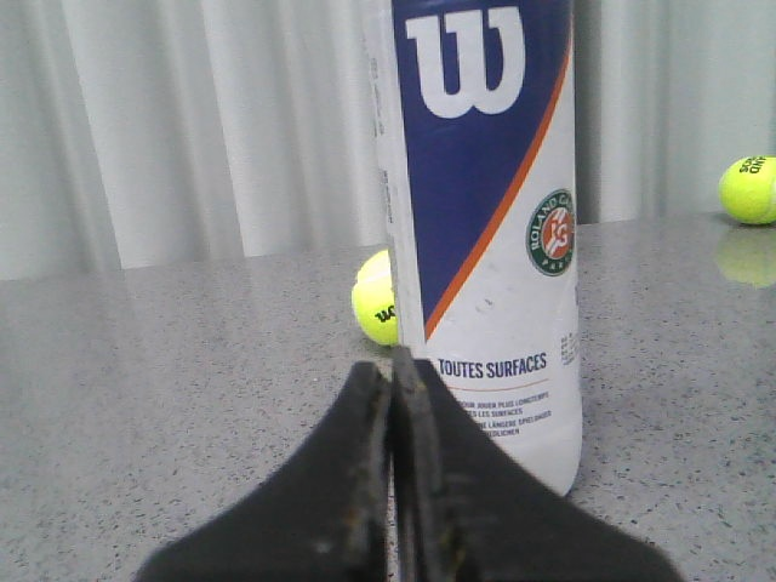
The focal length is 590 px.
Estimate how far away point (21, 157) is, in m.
0.652
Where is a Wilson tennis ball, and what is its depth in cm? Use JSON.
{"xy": [747, 184], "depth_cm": 55.5}
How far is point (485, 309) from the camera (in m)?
0.206
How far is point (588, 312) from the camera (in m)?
0.423
